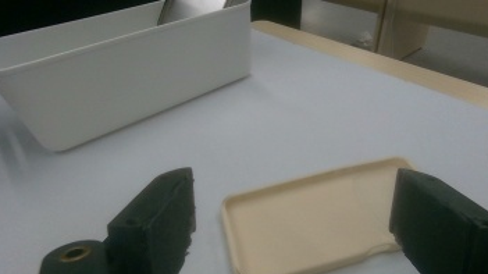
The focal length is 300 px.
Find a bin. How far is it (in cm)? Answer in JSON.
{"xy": [118, 66], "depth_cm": 29.7}
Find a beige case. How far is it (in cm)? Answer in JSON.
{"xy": [313, 223], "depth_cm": 23.1}
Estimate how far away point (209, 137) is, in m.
0.321
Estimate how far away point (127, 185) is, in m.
0.274
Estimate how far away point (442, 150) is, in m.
0.286
